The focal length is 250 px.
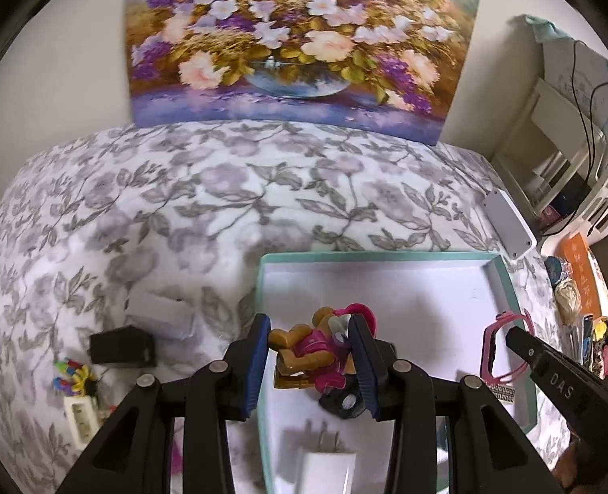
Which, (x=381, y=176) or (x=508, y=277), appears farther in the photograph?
(x=381, y=176)

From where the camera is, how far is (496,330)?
0.14 m

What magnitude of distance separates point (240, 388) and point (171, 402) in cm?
2.5

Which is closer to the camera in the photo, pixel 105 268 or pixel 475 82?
pixel 105 268

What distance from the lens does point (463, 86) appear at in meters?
0.35

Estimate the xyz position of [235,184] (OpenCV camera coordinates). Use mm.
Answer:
(-82, -75, 279)

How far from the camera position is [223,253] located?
0.766 ft

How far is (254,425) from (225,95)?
0.45 metres

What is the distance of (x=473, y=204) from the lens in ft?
1.09

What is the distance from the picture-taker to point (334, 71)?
0.32m

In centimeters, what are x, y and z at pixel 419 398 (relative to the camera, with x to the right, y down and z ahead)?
(3.5, 4.5, 5.7)

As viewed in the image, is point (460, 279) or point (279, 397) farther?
point (460, 279)

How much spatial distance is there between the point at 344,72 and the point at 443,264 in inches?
12.67

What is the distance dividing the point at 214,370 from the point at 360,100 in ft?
1.39

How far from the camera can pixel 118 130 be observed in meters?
0.35

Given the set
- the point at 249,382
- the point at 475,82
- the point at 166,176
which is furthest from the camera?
the point at 475,82

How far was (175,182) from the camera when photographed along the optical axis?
272 mm

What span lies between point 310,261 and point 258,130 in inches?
10.08

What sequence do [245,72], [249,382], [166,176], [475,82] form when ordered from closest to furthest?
1. [249,382]
2. [166,176]
3. [245,72]
4. [475,82]

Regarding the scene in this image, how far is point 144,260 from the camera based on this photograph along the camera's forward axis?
0.22 metres

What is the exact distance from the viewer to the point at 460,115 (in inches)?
16.11

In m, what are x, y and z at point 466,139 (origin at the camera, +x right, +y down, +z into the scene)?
(0.390, -0.265, 0.457)

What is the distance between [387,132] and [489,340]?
0.38 meters
